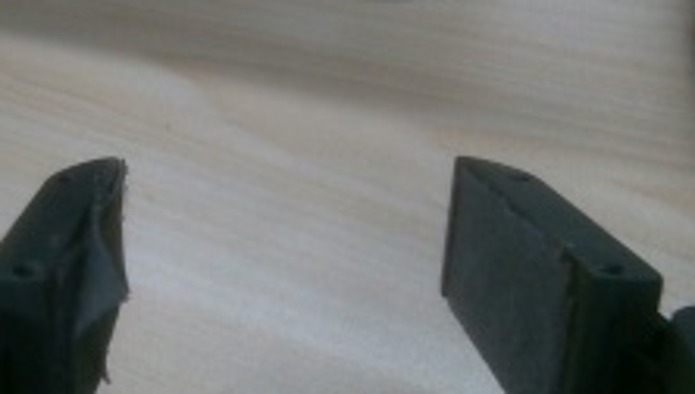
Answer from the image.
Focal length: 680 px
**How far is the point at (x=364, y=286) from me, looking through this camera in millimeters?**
about 165 mm

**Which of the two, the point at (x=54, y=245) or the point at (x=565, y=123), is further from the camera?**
the point at (x=565, y=123)

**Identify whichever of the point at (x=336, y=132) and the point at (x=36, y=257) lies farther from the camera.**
the point at (x=336, y=132)

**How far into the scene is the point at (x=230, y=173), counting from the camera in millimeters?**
about 180 mm

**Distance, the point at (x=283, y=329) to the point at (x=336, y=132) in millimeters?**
about 56 mm

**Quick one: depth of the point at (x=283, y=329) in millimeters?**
about 160 mm

